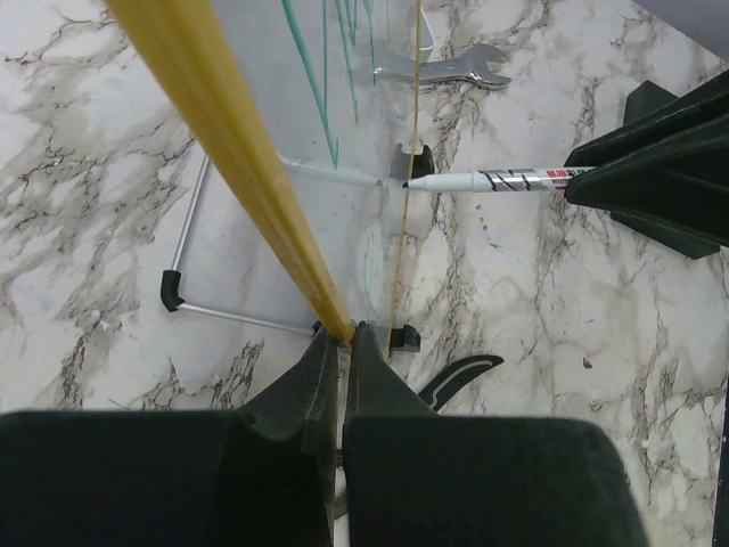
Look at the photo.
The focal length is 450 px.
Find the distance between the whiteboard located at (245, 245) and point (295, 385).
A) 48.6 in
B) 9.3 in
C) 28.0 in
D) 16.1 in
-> B
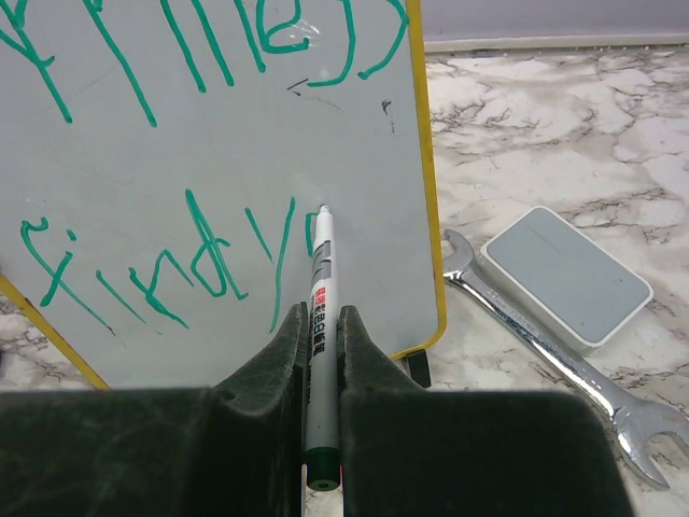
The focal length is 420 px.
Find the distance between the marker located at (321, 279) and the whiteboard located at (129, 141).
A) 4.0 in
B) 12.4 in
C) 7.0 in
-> A
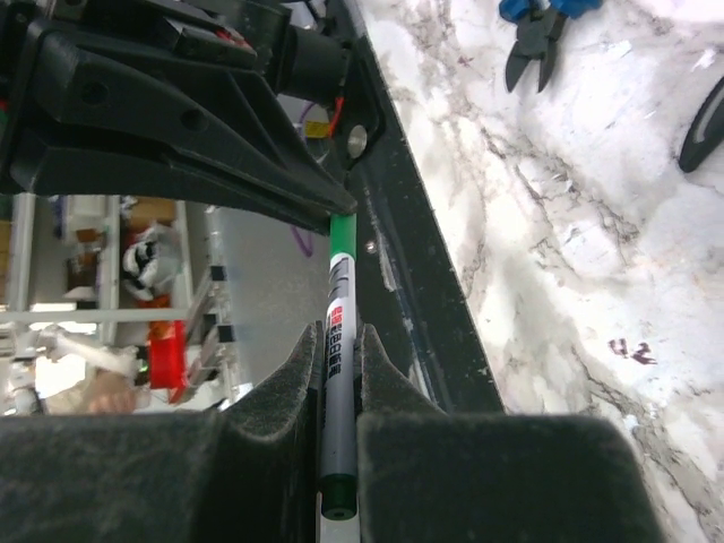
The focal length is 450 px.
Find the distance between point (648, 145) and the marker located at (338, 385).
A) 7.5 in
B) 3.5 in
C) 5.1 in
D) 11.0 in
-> A
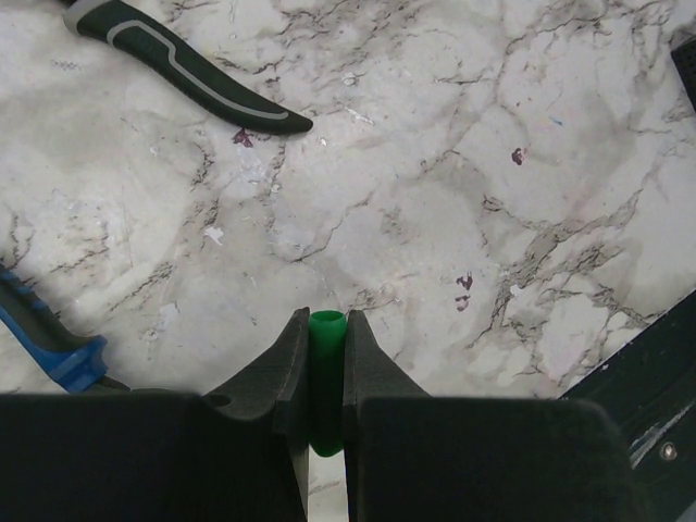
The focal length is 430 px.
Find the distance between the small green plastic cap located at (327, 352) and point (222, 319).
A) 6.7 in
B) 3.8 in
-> B
